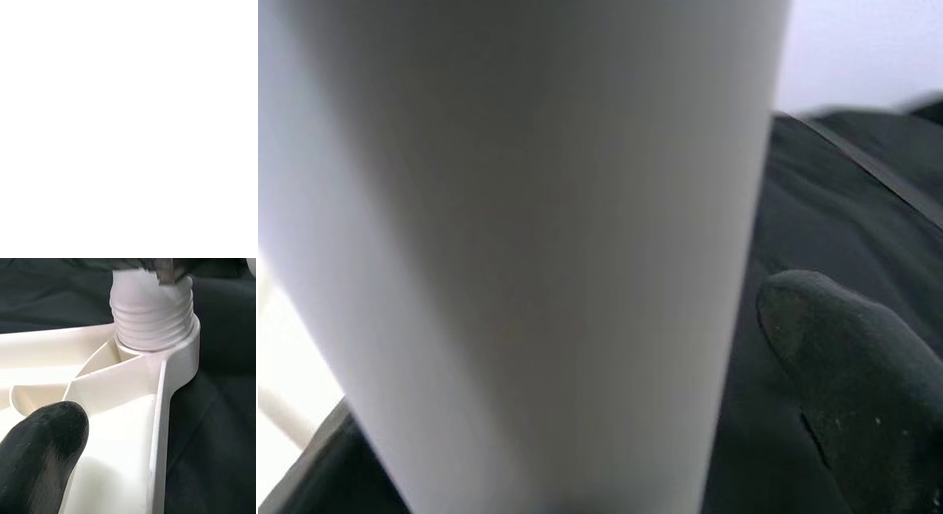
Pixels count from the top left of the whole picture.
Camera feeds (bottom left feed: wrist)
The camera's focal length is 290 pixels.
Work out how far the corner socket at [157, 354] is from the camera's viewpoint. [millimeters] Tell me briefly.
Measured from the camera, the corner socket at [157, 354] is 196 millimeters away.
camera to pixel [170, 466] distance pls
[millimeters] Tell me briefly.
In this image, the depth of pixel [170, 466] is roughly 185 millimeters.
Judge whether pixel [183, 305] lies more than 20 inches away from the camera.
no
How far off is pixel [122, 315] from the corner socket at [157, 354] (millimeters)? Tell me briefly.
The corner socket at [157, 354] and pixel [122, 315] are 35 millimeters apart.
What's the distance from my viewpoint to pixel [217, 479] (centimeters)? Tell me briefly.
The distance from the camera to pixel [217, 479] is 16.9 centimeters.
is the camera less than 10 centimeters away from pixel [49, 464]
yes
